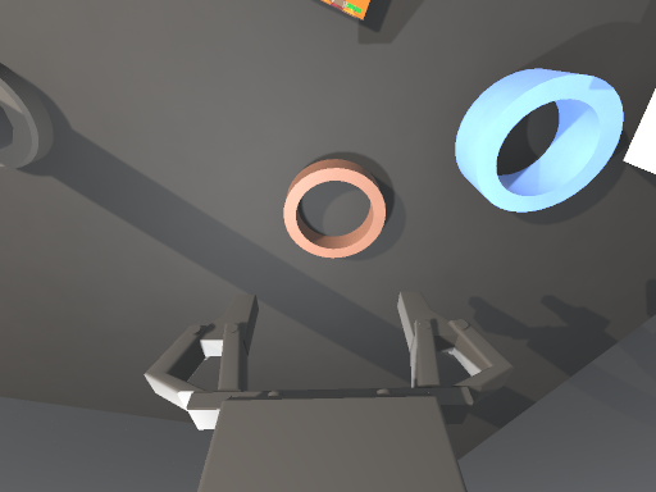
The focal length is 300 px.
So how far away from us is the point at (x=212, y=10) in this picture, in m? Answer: ~0.223m.
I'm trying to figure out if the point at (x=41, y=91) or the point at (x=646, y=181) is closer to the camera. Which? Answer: The point at (x=41, y=91).
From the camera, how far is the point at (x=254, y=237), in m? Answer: ~0.336m.
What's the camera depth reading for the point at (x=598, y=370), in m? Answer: ~1.611m.
